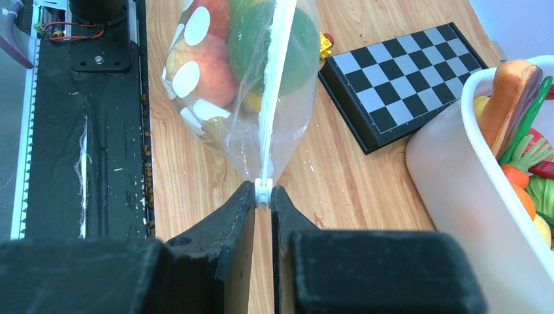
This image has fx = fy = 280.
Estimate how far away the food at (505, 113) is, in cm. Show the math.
Real size ~ 9.4 cm
Edges: (492, 151), (524, 60)
Apparent size = sqrt((524 - 492)**2 + (151 - 60)**2) = 96 px
Distance = focal length * real size / apparent size = 280 * 9.4 / 96 = 27.4 cm
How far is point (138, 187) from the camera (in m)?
0.336
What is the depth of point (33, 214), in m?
0.297
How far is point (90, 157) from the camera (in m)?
0.332
